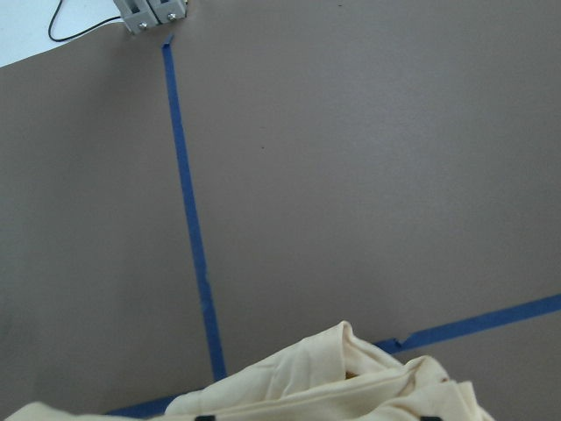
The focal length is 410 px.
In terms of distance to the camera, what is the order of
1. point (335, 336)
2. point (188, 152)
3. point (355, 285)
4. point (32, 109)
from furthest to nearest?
point (32, 109) → point (188, 152) → point (355, 285) → point (335, 336)

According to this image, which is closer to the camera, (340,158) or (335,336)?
(335,336)

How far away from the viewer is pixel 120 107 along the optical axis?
41.2cm

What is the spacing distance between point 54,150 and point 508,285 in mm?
420

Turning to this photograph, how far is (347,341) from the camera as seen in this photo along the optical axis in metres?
0.268

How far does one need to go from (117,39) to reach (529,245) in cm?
44.9

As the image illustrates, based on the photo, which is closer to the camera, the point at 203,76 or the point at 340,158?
the point at 340,158

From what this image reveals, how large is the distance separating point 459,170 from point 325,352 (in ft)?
0.571

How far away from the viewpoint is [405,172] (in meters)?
0.326

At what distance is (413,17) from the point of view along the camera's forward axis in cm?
38.5

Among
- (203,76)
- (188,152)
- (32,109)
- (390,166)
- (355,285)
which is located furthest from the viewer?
(32,109)

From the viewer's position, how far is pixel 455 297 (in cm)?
28.1

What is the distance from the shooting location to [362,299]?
0.961 feet

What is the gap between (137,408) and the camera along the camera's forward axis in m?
0.293

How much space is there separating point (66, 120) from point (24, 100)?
69 millimetres

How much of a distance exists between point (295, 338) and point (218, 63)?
0.278 metres

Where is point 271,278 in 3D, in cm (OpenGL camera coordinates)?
(-0.8, -5.3, -31.2)

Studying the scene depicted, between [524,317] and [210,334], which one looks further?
[210,334]

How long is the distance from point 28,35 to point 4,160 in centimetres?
36.4

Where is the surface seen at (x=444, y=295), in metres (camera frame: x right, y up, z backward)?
(0.114, -0.060, -0.283)

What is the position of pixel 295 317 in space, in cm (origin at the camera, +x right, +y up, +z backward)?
(1.0, -7.9, -29.7)

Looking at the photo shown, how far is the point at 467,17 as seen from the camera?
1.225 feet

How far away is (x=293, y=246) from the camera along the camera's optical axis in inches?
12.57
